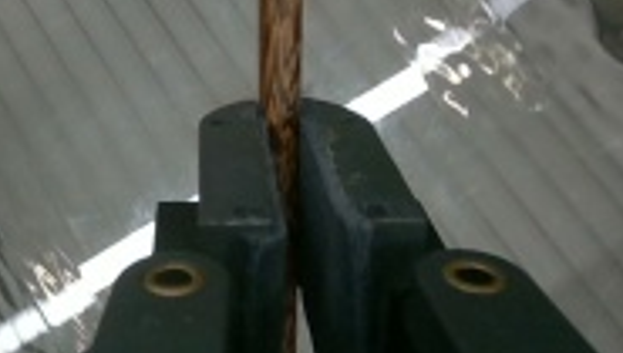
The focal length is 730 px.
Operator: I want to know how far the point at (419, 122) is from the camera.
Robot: ~8.0 inches
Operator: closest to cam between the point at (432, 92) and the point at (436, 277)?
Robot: The point at (436, 277)
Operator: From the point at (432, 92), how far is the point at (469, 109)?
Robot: ~0.4 inches
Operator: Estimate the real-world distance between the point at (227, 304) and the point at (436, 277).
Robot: ~0.8 inches
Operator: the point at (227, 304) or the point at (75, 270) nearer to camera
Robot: The point at (227, 304)
